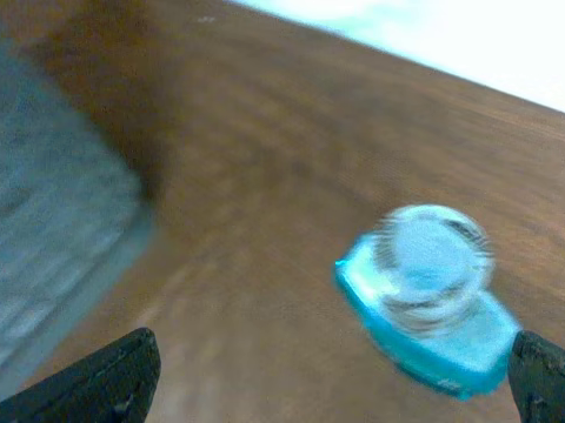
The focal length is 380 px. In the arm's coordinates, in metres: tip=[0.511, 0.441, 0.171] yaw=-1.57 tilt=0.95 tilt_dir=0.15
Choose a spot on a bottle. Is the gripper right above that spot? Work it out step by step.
Bottle: pixel (412, 274)
Going straight down, the gripper lands at: (385, 394)
Offset right in the picture ≈ 0.021 m
Offset up in the picture ≈ 0.019 m
Picture right, in the arm's axes = (cos(yaw), sin(yaw)) = (cos(-1.57), sin(-1.57)) = (0.001, -1.000)
Picture up, in the arm's axes = (-sin(yaw), cos(yaw)) = (1.000, 0.001)
Move = offset right * picture right + offset up * picture up = 0.021 * (0.001, -1.000) + 0.019 * (1.000, 0.001) = (0.019, -0.021) m
New position = tip + move = (0.511, 0.441) + (0.019, -0.021) = (0.530, 0.420) m
Length of the move = sqrt(0.019^2 + (-0.021)^2) = 0.028 m
Lined up (within 0.02 m)? 0.028 >= 0.02, so no
